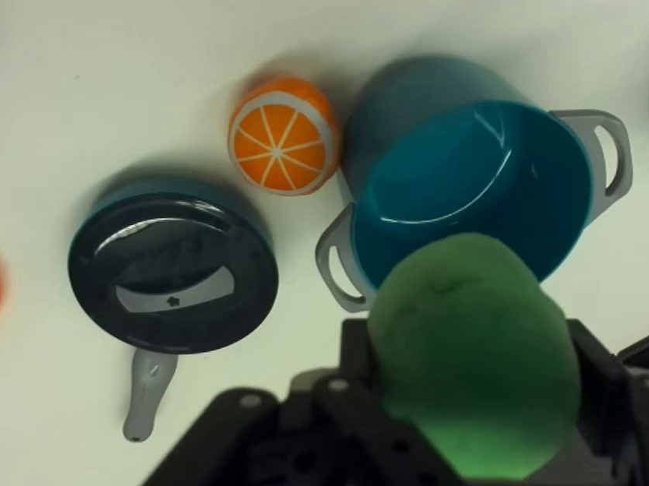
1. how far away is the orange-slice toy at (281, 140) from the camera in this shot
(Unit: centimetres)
26.0 cm
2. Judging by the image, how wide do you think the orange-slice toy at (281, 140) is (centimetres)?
5.3 cm
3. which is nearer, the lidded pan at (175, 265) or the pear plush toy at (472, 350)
the pear plush toy
